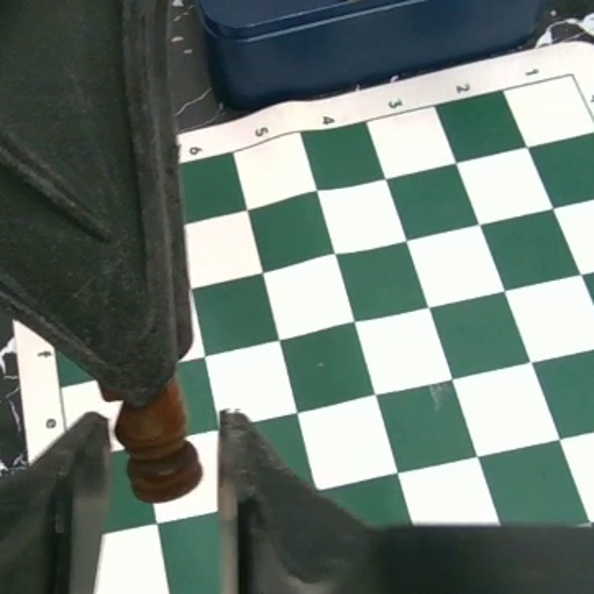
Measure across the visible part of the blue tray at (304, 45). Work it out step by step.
True size ≈ 17.6 cm
Edges: (204, 26), (535, 26)
Size in pixels = 535 - 204 = 331 px
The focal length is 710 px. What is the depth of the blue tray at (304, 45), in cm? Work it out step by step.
Distance = focal length × true size / size in pixels = 710 × 17.6 / 331 = 37.8 cm
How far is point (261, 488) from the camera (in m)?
0.098
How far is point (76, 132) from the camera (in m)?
0.120
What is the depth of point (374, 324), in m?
0.342
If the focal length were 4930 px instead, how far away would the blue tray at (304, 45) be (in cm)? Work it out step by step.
Distance = focal length × true size / size in pixels = 4930 × 17.6 / 331 = 262.1 cm
